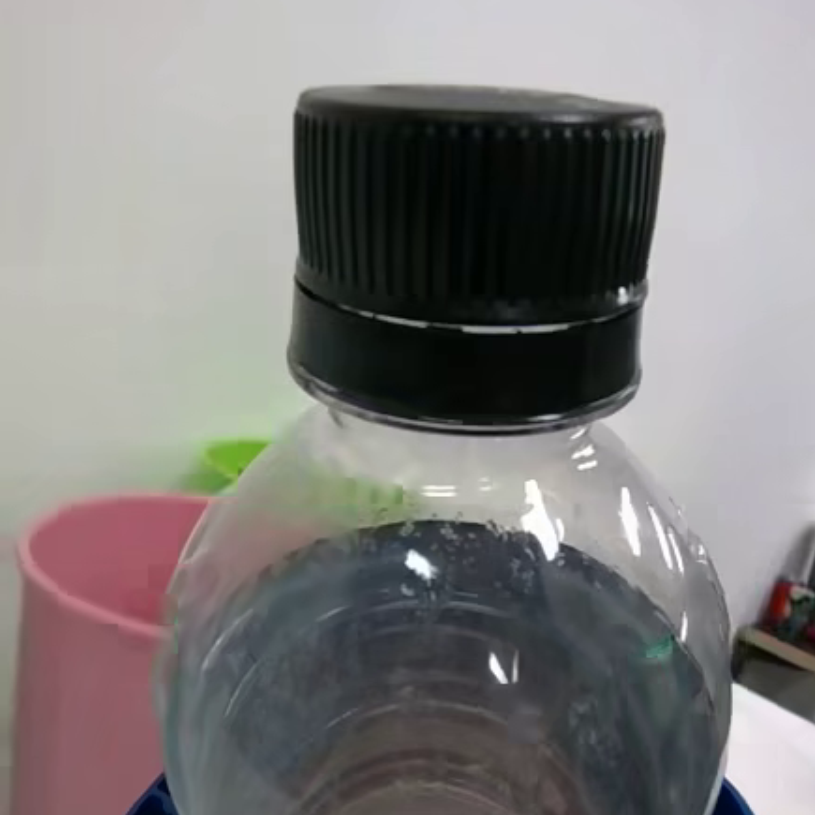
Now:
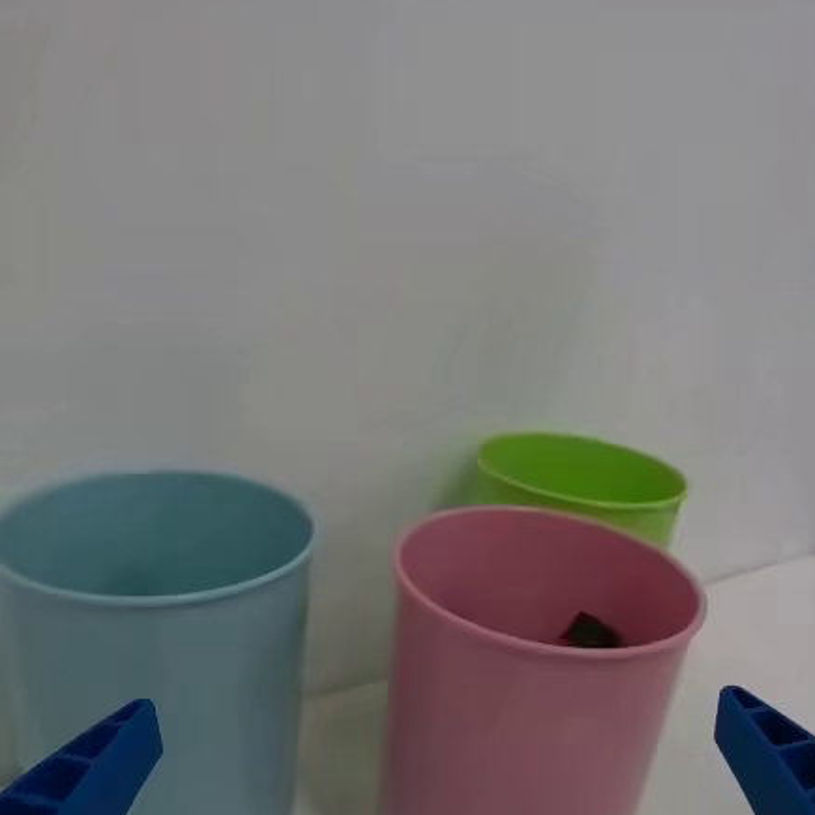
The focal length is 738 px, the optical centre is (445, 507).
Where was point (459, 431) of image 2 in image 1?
[194, 430]
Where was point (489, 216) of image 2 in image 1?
[240, 188]
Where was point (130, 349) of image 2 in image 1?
out of view
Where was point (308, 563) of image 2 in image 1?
out of view
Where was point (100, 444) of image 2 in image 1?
out of view
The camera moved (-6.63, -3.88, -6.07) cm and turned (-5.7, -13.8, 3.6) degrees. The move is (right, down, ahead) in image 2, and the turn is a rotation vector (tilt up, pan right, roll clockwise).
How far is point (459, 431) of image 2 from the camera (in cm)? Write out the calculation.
Match in image 1: (194, 430)
Lens distortion: small
Without the rotation = (194, 430) rotated by (5.7, 13.8, -3.6) degrees = (372, 370)
Disparity in x = 372 − 459 = -87 px
Pixels from centre = 372 − 445 = -73 px
Depth = (focal length × move right − pixels from centre × move ahead) / disparity = (738 × (-6.63) − (-73) × (-6.07)) / (-87) = (-4892.94 − 443.11) / (-87) = -5336.05 / (-87) = 61.3 cm
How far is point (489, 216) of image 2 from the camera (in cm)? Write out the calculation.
Match in image 1: (240, 188)
Lens distortion: small
Without the rotation = (240, 188) rotated by (5.7, 13.8, -3.6) degrees = (396, 120)
Disparity in y = 120 − 216 = -96 px
Pixels from centre = 120 − 507 = -387 px
Depth = (focal length × move down − pixels from centre × move ahead) / disparity = (738 × (-3.88) − (-387) × (-6.07)) / (-96) = (-2863.44 − 2349.09) / (-96) = -5212.53 / (-96) = 54.3 cm
